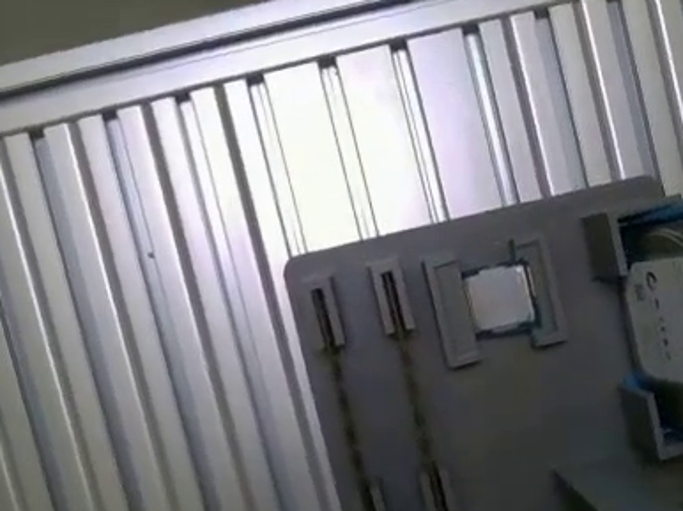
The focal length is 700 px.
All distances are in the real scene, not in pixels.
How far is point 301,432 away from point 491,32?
0.777ft

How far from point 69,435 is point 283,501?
4.75 inches

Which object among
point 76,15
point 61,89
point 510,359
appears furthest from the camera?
point 76,15

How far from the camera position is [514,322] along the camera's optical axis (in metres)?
0.358

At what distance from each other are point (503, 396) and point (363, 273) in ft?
0.326

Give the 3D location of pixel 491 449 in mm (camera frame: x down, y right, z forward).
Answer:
(104, 80, 363)

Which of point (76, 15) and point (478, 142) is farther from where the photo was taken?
point (76, 15)

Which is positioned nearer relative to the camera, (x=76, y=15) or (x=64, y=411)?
(x=64, y=411)

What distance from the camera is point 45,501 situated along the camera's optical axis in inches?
14.67

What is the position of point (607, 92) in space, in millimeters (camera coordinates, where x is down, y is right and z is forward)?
(-87, 143, 378)

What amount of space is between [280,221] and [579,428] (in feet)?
0.640

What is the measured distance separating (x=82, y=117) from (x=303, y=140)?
11.8cm

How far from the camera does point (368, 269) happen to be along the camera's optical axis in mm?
354

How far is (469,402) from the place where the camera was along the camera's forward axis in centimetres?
36.4

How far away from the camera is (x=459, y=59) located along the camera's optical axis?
0.381 m

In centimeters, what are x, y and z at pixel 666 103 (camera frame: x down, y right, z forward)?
(-8.2, 17.6, 37.8)

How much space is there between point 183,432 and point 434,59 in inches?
9.49

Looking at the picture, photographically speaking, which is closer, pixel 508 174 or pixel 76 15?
pixel 508 174

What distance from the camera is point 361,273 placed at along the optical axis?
1.204ft

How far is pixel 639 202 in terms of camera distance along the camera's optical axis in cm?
36.9

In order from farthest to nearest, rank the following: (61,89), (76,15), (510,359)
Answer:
(76,15)
(61,89)
(510,359)

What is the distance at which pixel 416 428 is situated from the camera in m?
0.363

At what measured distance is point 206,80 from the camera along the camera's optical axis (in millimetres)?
381
